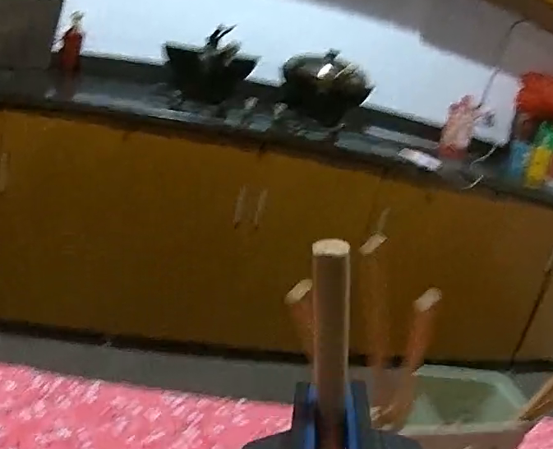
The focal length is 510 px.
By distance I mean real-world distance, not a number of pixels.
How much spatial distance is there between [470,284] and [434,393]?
144.5cm

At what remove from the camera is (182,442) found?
0.409m

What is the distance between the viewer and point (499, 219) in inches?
62.96

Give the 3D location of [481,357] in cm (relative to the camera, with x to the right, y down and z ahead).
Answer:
(79.4, 51.1, 180.6)

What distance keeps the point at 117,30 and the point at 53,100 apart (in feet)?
1.994

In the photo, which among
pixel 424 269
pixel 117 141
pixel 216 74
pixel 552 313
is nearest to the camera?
pixel 117 141

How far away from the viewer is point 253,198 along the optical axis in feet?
4.721

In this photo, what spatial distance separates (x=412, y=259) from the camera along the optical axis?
62.86 inches

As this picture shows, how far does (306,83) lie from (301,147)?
0.299 metres

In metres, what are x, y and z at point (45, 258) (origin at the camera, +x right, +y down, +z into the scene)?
(-0.688, 0.087, 1.389)

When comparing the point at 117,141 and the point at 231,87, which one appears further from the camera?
the point at 231,87

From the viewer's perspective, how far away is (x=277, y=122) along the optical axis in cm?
149.8

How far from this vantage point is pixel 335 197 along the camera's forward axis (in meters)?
1.480

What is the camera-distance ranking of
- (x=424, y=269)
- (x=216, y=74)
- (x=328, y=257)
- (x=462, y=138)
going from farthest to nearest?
(x=462, y=138)
(x=424, y=269)
(x=216, y=74)
(x=328, y=257)

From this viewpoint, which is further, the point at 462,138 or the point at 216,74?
the point at 462,138

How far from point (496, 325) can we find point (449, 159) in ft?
2.139

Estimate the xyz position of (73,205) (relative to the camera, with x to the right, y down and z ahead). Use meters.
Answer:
(-0.575, -0.061, 1.351)

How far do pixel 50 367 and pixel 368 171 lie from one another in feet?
3.679

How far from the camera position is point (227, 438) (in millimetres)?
426

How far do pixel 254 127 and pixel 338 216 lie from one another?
1.208 feet

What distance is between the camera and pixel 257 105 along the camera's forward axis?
5.276 ft

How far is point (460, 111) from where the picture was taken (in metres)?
1.946

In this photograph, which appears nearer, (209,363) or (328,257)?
(328,257)
